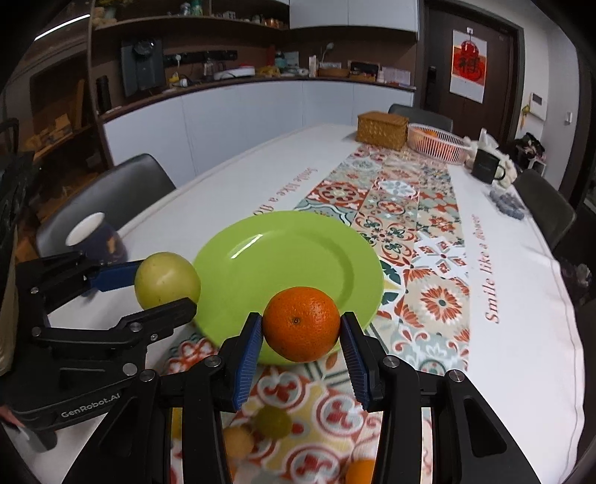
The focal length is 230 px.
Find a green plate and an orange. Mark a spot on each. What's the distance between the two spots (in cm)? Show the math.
Green plate: pixel (272, 252), depth ≈ 29.3 cm
Orange: pixel (301, 318), depth ≈ 10.6 cm
Difference across the image ≈ 5.0 cm
Depth difference = 29.3 − 10.6 = 18.7 cm
Total distance = √(difference across the image² + depth difference²) = √(5.0² + 18.7²) = 19.4 cm
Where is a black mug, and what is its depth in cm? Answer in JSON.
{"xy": [485, 167], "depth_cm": 50.2}
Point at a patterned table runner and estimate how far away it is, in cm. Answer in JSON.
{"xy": [396, 198], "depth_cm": 41.0}
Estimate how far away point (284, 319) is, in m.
0.107
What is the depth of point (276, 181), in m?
0.462
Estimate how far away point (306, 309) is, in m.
0.108
